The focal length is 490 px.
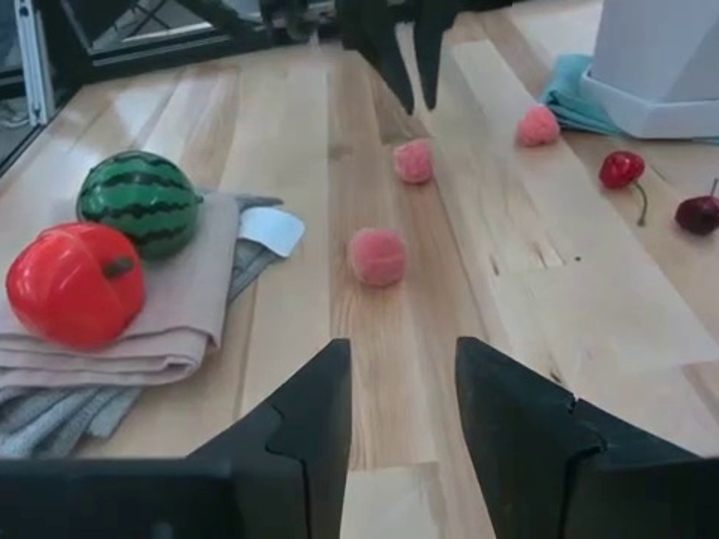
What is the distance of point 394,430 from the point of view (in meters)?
0.21

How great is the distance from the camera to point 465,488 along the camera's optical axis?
188 millimetres

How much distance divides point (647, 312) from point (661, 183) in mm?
112

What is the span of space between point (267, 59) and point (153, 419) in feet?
1.56

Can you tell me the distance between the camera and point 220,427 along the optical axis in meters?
0.22

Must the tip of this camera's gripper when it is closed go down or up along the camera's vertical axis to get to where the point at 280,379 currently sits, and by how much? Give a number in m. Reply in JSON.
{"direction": "down", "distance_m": 0.035}

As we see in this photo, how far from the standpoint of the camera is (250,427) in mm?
65

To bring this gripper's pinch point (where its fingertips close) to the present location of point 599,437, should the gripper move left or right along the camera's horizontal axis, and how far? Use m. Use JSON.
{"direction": "right", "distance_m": 0.020}

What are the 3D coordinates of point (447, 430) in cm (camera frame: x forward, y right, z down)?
(20.6, 3.7, 6.9)

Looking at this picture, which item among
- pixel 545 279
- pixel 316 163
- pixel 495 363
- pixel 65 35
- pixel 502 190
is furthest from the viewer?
pixel 65 35

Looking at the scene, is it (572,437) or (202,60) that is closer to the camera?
(572,437)

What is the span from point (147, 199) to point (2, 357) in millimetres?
104

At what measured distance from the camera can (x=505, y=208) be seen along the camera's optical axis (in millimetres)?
307

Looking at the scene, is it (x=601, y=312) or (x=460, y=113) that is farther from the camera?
(x=460, y=113)

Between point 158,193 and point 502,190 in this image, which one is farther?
point 502,190

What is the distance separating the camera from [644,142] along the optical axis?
336 mm

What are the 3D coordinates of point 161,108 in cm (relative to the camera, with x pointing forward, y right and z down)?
(52.5, -21.5, -17.4)

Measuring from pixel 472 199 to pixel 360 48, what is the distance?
0.13 metres

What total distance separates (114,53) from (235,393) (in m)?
0.59

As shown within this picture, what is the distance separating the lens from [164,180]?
25.9cm

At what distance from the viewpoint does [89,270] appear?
0.22m

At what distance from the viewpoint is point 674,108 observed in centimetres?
31.2

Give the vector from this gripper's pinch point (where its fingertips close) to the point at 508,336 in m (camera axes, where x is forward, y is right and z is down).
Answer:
(0.127, 0.062, 0.013)

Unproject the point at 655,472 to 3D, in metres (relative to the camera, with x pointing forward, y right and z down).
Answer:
(0.045, 0.028, 0.019)

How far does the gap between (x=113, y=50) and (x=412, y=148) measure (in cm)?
52.1

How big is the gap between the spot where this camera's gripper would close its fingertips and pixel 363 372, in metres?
0.13

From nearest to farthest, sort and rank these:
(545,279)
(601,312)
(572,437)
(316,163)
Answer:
1. (572,437)
2. (601,312)
3. (545,279)
4. (316,163)
